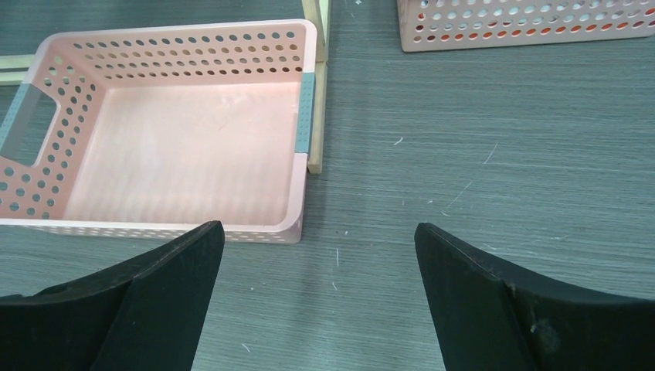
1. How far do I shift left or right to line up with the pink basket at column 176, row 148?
The lateral shift required before the jaws line up with the pink basket at column 176, row 148 is 16.3 cm to the left.
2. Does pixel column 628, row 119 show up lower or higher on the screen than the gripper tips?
Pixel column 628, row 119 is higher in the shot.
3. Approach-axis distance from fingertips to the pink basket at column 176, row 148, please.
The gripper's remaining advance to be level with the pink basket at column 176, row 148 is 19.7 cm.
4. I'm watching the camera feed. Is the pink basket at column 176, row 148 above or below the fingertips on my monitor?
In the photo, the pink basket at column 176, row 148 is above the fingertips.
